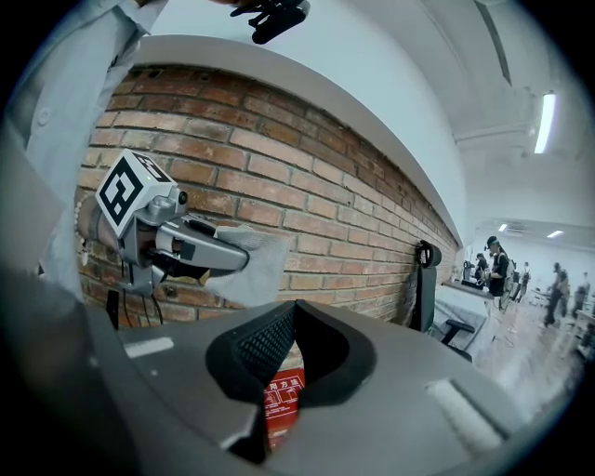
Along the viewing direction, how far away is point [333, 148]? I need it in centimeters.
42.3 centimeters

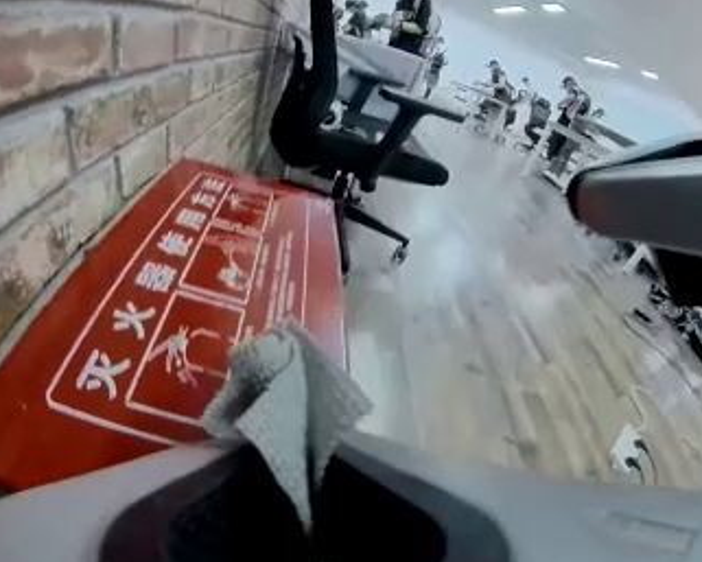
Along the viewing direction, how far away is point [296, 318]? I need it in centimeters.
22.3 centimeters

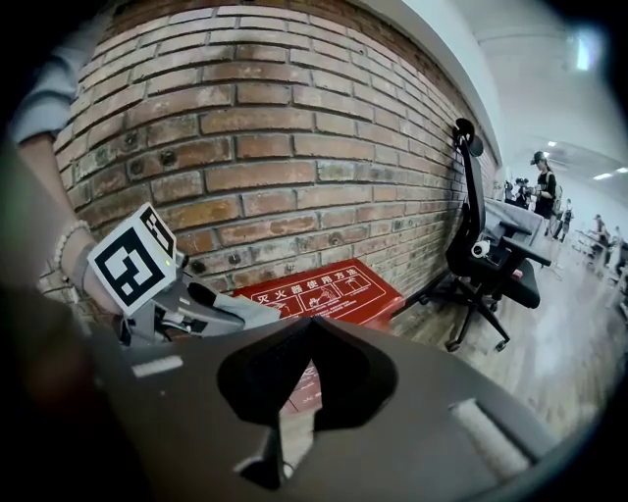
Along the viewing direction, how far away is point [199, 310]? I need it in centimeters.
13.7 centimeters

